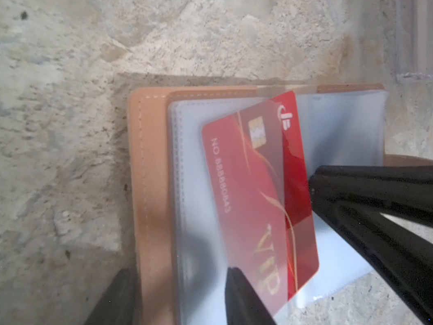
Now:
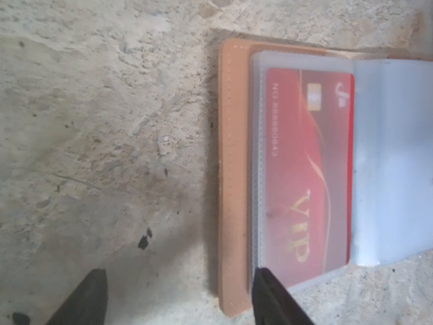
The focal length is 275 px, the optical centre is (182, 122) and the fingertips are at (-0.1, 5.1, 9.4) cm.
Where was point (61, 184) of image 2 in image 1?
out of view
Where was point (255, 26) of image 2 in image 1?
[173, 66]
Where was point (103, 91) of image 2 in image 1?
out of view
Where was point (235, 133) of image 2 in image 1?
[153, 197]
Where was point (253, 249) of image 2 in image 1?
[181, 314]
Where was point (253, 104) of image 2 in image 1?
[171, 163]
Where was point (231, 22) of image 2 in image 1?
[143, 64]
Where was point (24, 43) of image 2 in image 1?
out of view
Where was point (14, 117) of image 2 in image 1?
out of view
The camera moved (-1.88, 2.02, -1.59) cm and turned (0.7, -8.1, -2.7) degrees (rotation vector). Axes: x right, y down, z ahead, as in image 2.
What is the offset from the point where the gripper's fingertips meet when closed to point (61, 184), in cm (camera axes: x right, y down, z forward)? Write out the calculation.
In image 1: out of view, so can't triangulate
Depth ≈ 9.2 cm
Right of the camera ≈ -4.0 cm
Down from the camera ≈ 1.9 cm
Offset = (right, down, depth) − fingertips = (-4.0, 1.9, 9.2) − (-0.1, 5.1, 9.4) = (-3.9, -3.2, -0.2) cm
Would closing now pinch that exact spot? no
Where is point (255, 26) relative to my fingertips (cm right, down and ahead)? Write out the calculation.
In image 1: (173, 66)
Lens distortion: small
With the camera's turn undone = (173, 66) rotated by (-0.7, 8.1, 2.7) degrees = (215, 70)
Shift in y = 70 − 26 = 44 px
Pixels from centre = 70 − 122 = -52 px
Depth = (focal length × move down − pixels from centre × move ahead) ÷ shift = (275 × 2.02 − (-52) × (-1.59)) ÷ 44 = (555.5 − 82.68) ÷ 44 = 472.82 ÷ 44 = 10.7 cm
Right of the camera ≈ 2.9 cm
Down from the camera ≈ -3.5 cm
Offset = (right, down, depth) − fingertips = (2.9, -3.5, 10.7) − (-0.1, 5.1, 9.4) = (3.0, -8.6, 1.3) cm
Would closing now pinch that exact spot? no
